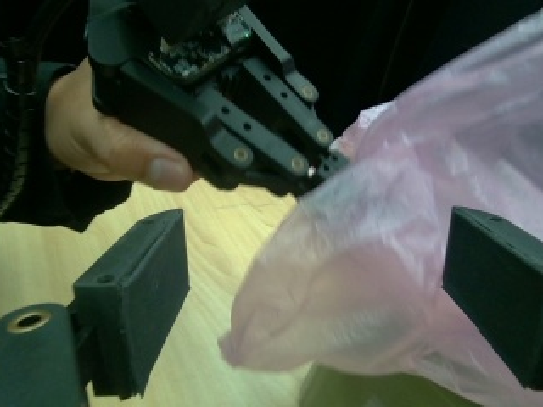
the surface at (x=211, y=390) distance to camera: 31.1 cm.
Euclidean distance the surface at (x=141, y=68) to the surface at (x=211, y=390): 27.3 cm.
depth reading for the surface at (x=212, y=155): 13.4 cm.
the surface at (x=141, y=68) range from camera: 13.3 cm.
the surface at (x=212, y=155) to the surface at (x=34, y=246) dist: 33.3 cm.
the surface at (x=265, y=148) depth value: 13.7 cm.
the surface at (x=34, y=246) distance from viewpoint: 37.8 cm.
